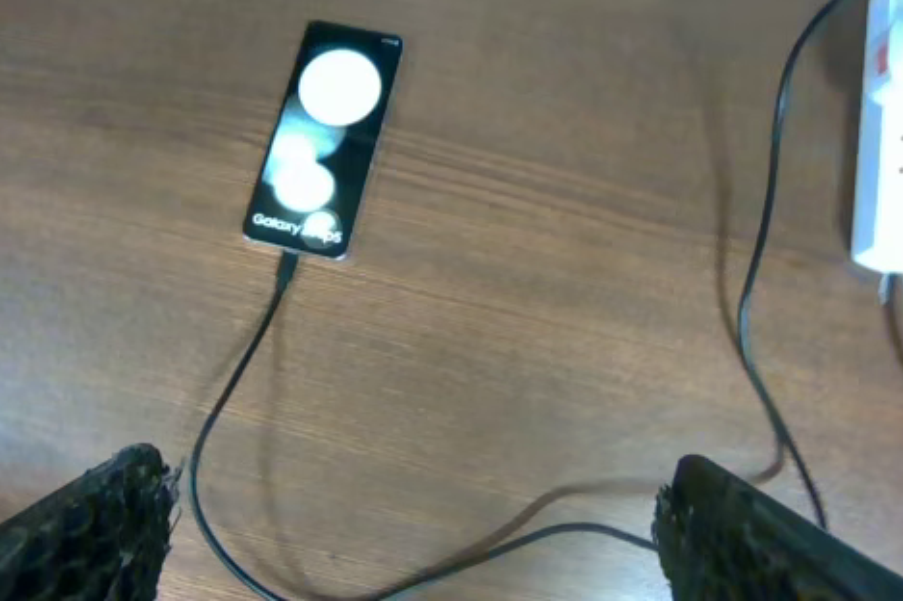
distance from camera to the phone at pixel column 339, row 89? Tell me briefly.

The phone sits about 17.0 inches away.

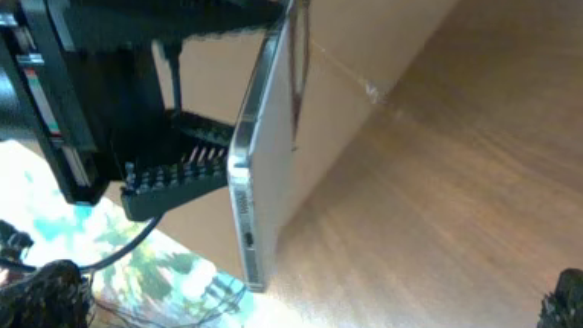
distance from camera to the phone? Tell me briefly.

The phone sits about 6.5 inches away.

